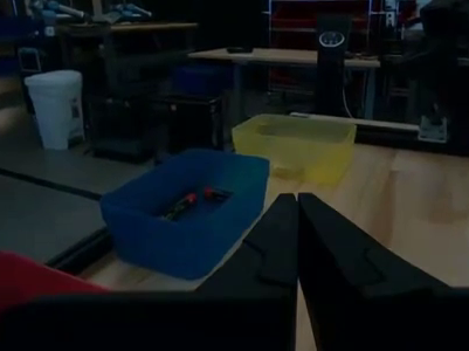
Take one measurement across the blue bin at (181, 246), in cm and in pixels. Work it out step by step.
Real size ≈ 19.4 cm
Edges: (118, 255), (268, 172)
Size in the image = √((268 - 118)² + (255 - 172)²) = 171 px
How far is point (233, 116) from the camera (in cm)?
363.9
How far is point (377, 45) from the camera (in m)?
3.362
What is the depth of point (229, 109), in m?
3.637
